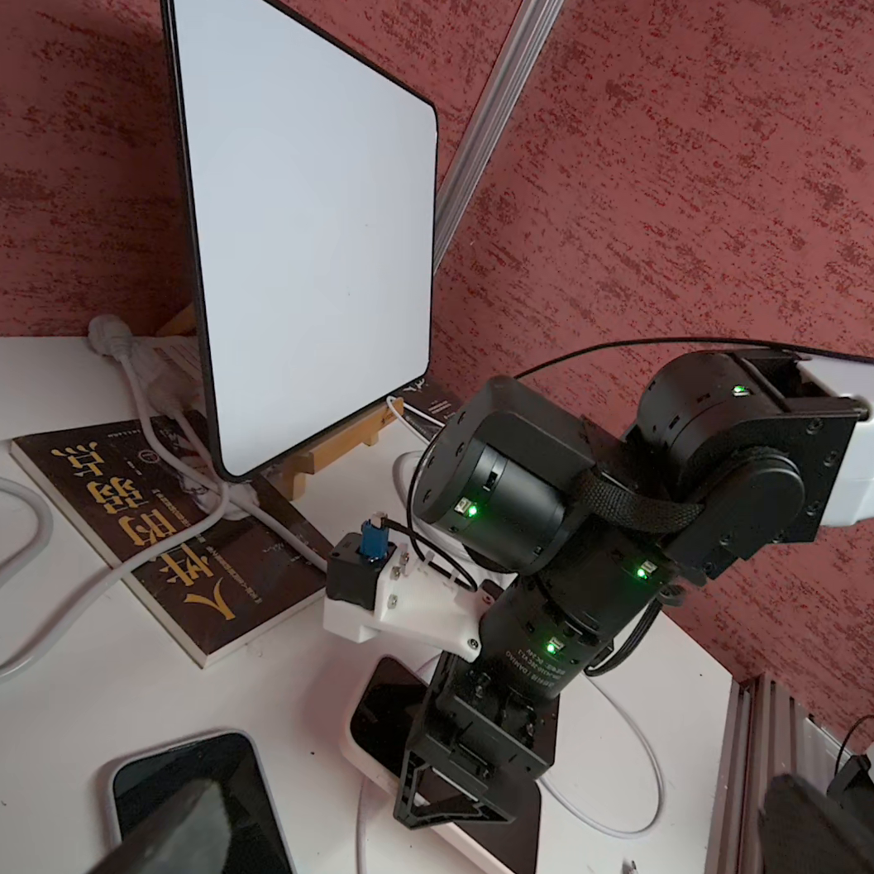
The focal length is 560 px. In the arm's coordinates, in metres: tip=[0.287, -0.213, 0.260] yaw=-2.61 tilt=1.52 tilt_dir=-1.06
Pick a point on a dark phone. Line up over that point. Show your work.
Dark phone: pixel (380, 724)
Going straight down, the gripper lands: below the image
Error right in the image ≈ 0.034 m
Error up in the image ≈ 0.167 m
Image right, in the arm's axes = (cos(yaw), sin(yaw)) = (cos(-2.61), sin(-2.61)) = (-0.862, -0.507)
Image up, in the arm's axes = (-sin(yaw), cos(yaw)) = (0.507, -0.862)
Move = error right × image right + error up × image up = 0.034 × (-0.862, -0.507) + 0.167 × (0.507, -0.862) = (0.055, -0.161) m
Target = tip + move = (0.287, -0.213) + (0.055, -0.161) = (0.342, -0.374) m
Length of the move = √(0.055² + (-0.161)²) = 0.170 m
Lined up before the move (within 0.02 m)? 0.170 ≥ 0.02, so no
